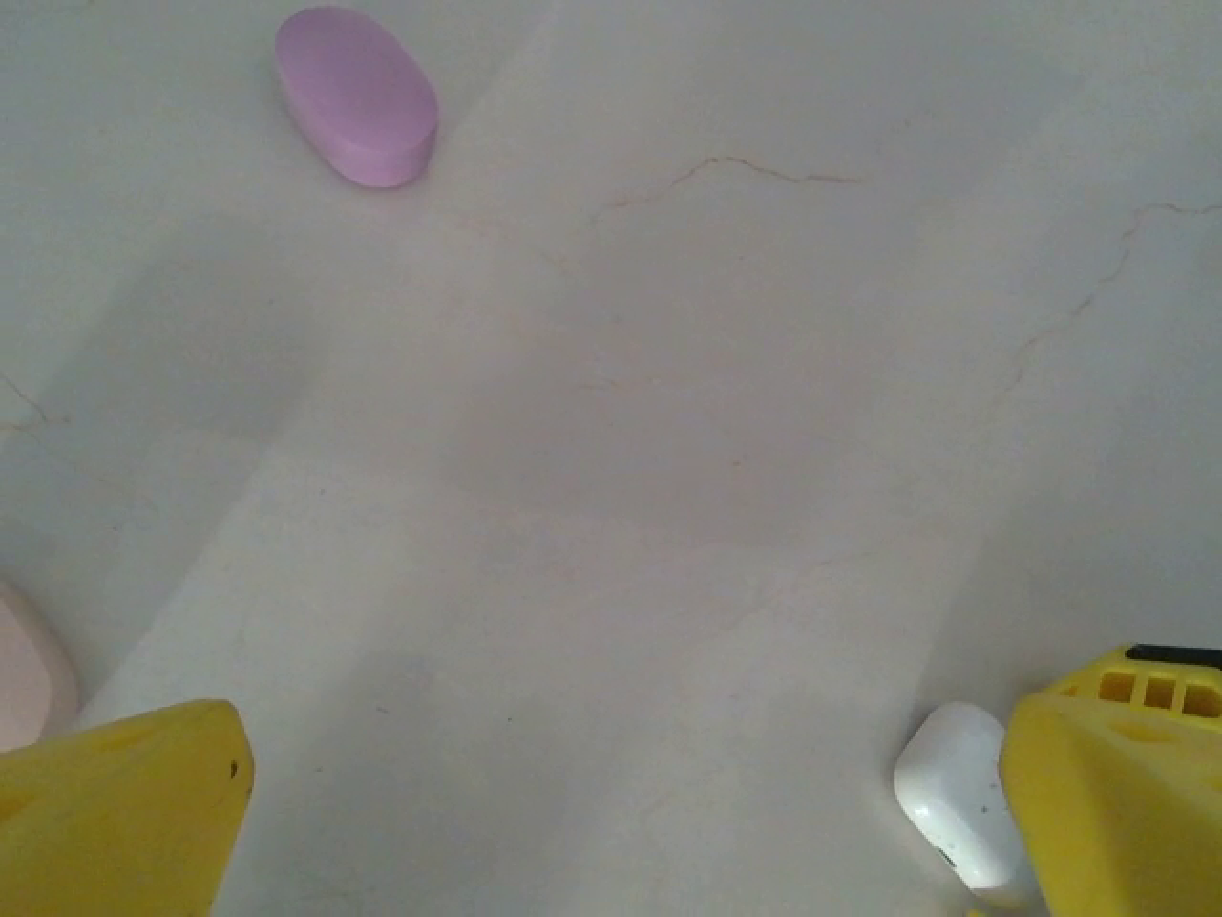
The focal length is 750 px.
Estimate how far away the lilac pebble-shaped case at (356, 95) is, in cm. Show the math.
Physical span ≈ 4.4 cm
Opposite edges: (304, 136), (408, 55)
Apparent span = sqrt((408 - 304)^2 + (136 - 55)^2) = 132 px
Depth = focal length * physical span / apparent span = 750 * 4.4 / 132 = 25.0 cm
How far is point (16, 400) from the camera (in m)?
0.208
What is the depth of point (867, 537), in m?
0.272
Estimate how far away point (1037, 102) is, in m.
0.374
